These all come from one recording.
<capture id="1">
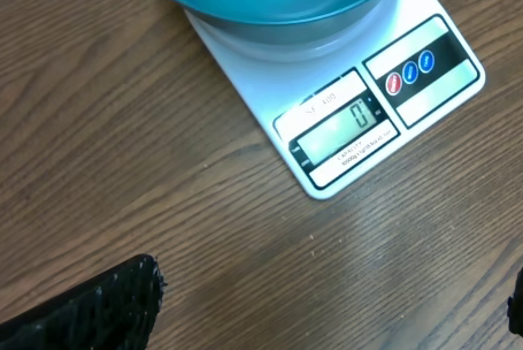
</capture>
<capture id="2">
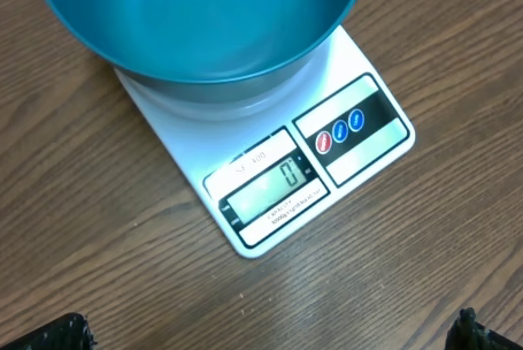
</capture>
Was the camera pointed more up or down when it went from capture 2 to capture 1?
down
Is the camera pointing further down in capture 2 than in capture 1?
no
